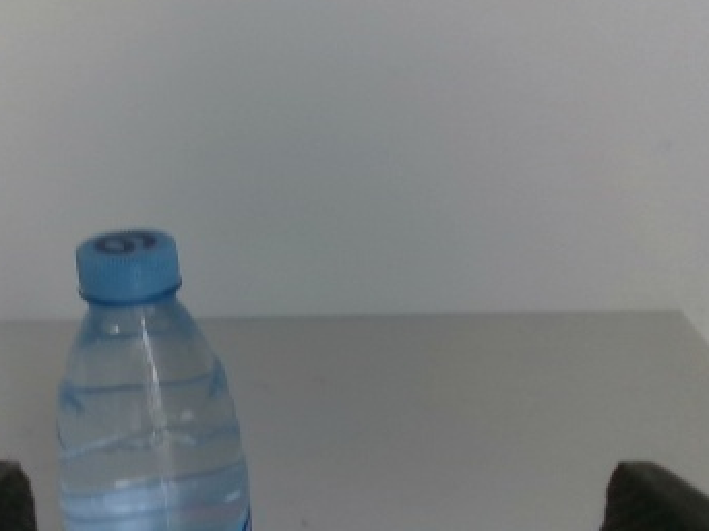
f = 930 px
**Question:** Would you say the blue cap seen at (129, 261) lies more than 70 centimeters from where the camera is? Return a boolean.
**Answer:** False

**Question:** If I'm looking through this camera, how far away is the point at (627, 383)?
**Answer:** 54.6 centimeters.

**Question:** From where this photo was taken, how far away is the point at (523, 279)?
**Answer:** 63.0 centimeters.

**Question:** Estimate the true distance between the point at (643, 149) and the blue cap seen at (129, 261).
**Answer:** 39.4 centimeters.

